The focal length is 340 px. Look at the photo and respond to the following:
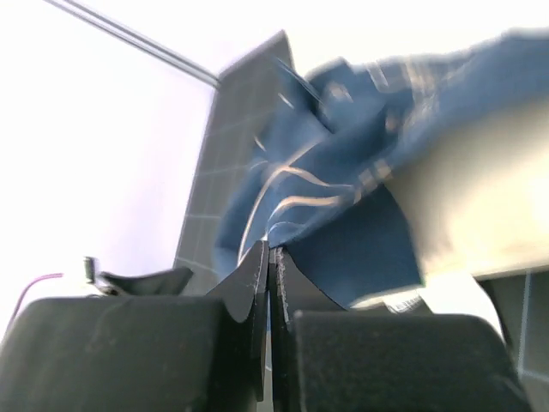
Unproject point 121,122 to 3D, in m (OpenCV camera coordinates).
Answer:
(-0.388, -0.209, 0.839)

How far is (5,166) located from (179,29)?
0.49 m

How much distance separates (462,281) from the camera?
0.934 ft

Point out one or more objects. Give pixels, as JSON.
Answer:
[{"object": "pillow", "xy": [480, 197]}, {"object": "fabric", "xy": [343, 129]}]

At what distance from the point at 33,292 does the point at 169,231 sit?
327 mm

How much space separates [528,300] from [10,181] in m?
0.90

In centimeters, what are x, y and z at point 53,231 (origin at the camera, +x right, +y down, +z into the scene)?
(-50.4, 5.8, 75.5)

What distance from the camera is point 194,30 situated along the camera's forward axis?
31.54 inches

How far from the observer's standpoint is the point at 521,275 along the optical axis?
0.27 meters

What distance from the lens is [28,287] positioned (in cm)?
72.6

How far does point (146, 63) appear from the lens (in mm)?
874

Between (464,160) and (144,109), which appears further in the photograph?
(144,109)

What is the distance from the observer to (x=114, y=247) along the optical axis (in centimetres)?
82.9

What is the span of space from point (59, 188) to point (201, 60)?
49.0 cm

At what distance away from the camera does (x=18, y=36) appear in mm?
719

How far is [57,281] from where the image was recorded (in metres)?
0.76

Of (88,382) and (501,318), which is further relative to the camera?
(501,318)

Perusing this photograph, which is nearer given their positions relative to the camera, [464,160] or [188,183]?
[464,160]
